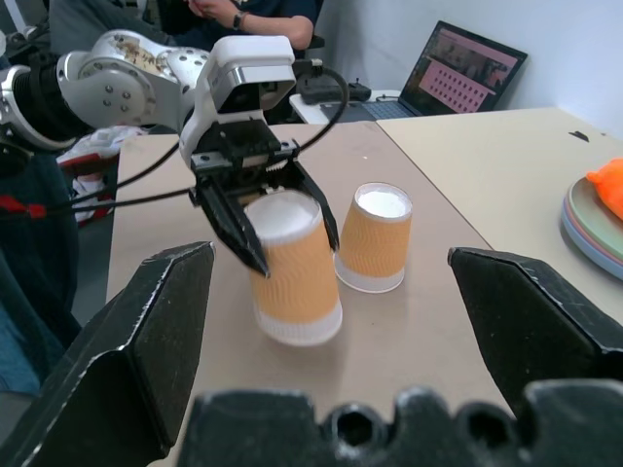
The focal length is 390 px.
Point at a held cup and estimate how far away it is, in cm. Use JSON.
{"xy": [291, 268], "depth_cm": 25.7}
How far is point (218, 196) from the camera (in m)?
0.252
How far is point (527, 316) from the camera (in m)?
0.072
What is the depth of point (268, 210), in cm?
26.2
